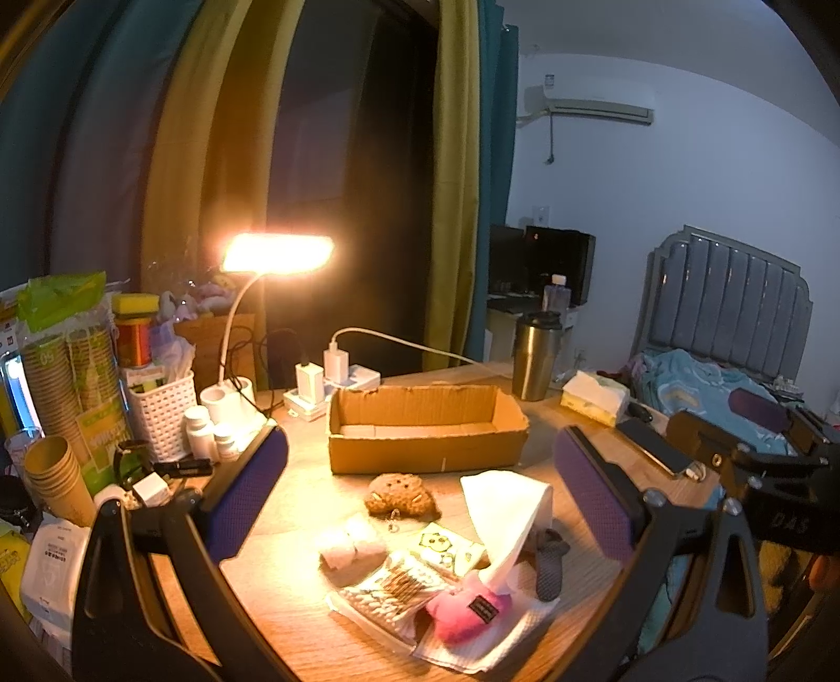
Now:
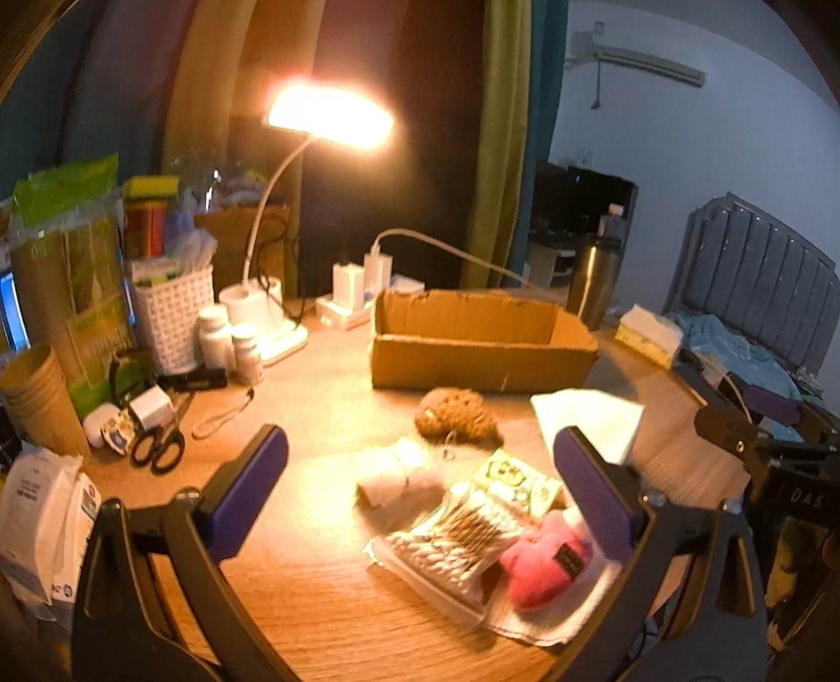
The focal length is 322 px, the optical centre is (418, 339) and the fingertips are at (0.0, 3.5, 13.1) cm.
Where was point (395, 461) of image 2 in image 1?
[345, 535]
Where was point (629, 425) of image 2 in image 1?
[534, 503]
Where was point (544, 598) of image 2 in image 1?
[464, 636]
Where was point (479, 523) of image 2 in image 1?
[407, 581]
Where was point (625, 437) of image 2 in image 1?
[528, 515]
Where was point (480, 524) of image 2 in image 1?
[408, 581]
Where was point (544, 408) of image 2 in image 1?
[469, 487]
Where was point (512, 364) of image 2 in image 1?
[448, 449]
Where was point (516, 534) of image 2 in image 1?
[439, 588]
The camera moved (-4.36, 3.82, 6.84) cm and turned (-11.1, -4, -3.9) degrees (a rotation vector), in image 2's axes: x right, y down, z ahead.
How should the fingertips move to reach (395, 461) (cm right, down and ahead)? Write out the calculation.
Match in image 1: (345, 535)
Lens distortion: too large to triangulate
Depth ≈ 22.7 cm
Right of the camera ≈ -1.7 cm
Down from the camera ≈ 9.1 cm
Offset = (right, down, depth) - fingertips = (-1.7, 9.1, 22.7) - (0.0, 3.5, 13.1) = (-1.7, 5.6, 9.6) cm
Would the fingertips close on that exact spot? no
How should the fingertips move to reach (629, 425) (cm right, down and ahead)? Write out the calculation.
Match in image 1: (534, 503)
Lens distortion: too large to triangulate
Depth ≈ 19.1 cm
Right of the camera ≈ 15.3 cm
Down from the camera ≈ 6.3 cm
Offset = (right, down, depth) - fingertips = (15.3, 6.3, 19.1) - (0.0, 3.5, 13.1) = (15.3, 2.8, 6.0) cm
Would the fingertips close on that exact spot? no
